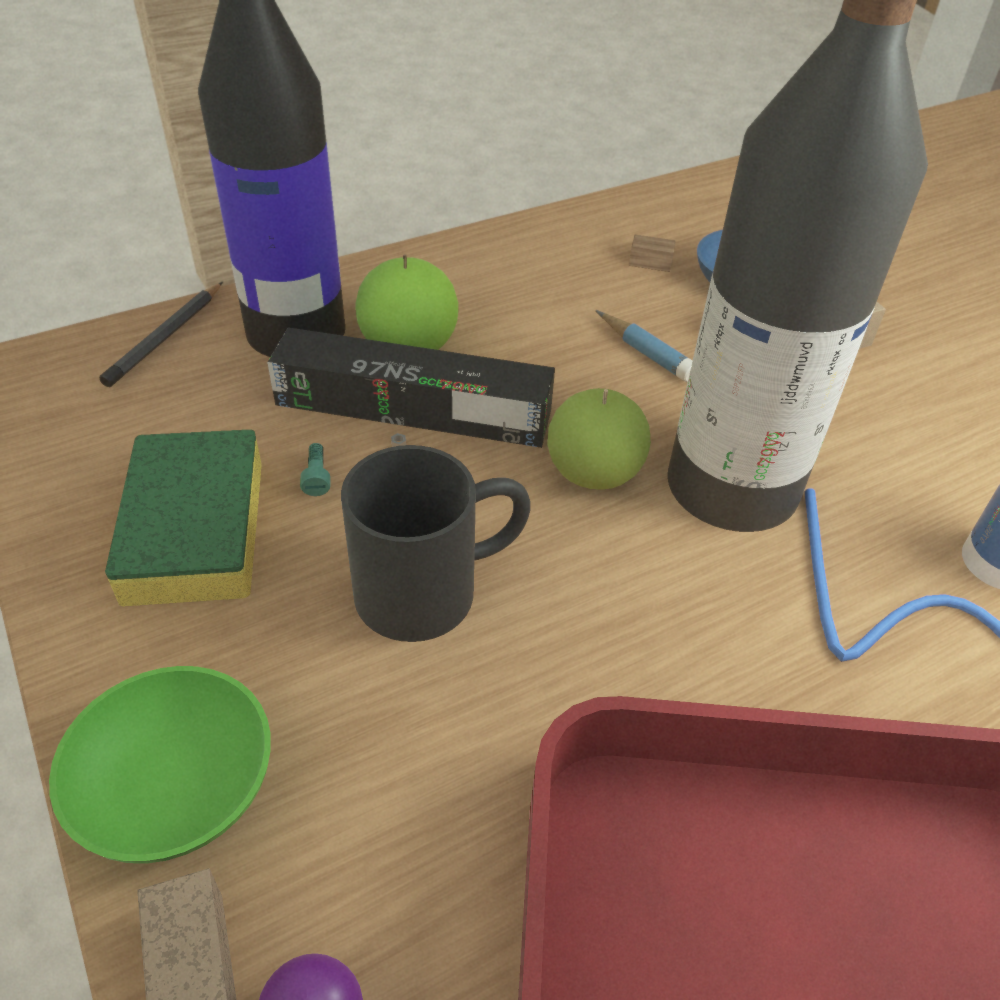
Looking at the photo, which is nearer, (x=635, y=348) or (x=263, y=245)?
(x=263, y=245)

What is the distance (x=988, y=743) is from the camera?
449 millimetres

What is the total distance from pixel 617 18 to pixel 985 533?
3051mm

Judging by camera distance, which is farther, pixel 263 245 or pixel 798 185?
pixel 263 245

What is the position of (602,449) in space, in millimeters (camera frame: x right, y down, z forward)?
(63, -31, 578)

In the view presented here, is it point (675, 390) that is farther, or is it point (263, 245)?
point (675, 390)

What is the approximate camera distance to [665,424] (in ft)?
2.192

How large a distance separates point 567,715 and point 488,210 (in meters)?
1.977

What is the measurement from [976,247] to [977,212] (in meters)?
0.067

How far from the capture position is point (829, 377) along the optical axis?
0.515m

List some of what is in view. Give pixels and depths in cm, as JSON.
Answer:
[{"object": "mug", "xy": [424, 567], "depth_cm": 48.7}, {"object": "sponge", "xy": [187, 519], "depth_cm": 55.0}]

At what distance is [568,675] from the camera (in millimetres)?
521

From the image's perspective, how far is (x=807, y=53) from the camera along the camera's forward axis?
9.821 ft

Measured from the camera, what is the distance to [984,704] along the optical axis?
518 millimetres

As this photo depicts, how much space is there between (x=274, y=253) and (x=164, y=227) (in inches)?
66.96

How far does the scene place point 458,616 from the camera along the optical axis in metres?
0.537

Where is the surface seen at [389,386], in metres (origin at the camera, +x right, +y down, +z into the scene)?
(-0.074, -0.076, 0.633)

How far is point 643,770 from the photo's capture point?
480 mm
